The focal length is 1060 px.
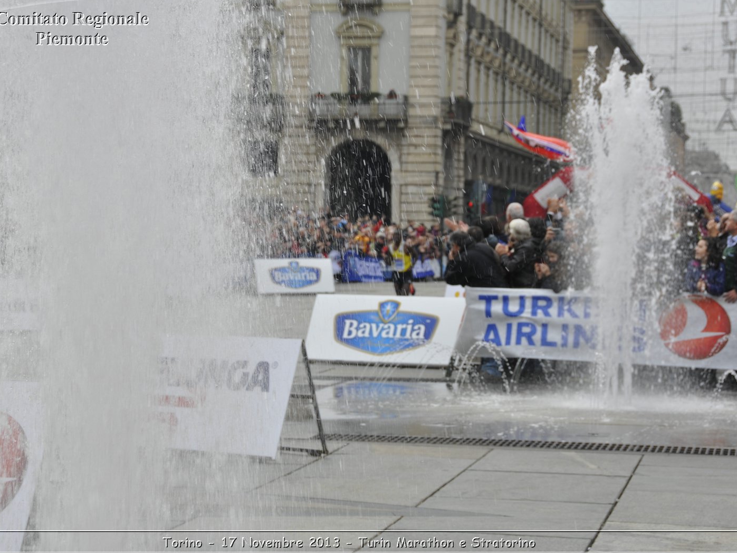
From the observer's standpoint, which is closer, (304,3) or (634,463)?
(634,463)

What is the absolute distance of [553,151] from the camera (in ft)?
93.1

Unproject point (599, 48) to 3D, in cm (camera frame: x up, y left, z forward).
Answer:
(1011, -1026, 4730)

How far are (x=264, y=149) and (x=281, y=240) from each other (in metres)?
4.38

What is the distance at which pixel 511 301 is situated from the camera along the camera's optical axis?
10.7 meters

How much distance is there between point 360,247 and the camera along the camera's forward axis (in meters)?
30.2

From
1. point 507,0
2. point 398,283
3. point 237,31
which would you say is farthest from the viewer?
point 507,0

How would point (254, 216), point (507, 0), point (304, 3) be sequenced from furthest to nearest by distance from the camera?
point (507, 0) → point (304, 3) → point (254, 216)

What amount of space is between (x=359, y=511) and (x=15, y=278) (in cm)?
538

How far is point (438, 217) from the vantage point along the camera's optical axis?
36264mm

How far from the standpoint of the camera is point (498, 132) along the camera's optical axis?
2006 inches

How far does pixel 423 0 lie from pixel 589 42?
24.9 feet

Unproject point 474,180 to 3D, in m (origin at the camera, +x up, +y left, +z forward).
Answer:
(4.31, -4.75, 47.87)

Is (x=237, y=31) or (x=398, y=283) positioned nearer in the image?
(x=237, y=31)

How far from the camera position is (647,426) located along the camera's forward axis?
8.13m

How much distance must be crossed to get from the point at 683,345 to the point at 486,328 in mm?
1904

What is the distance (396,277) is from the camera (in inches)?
895

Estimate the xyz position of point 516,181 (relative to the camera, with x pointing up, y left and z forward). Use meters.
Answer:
(4.82, -7.51, 54.14)

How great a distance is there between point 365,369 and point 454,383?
4.45 ft

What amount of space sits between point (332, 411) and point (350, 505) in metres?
3.36

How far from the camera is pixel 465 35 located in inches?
1778

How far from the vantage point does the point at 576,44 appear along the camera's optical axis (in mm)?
49227

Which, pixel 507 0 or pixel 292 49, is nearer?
pixel 292 49
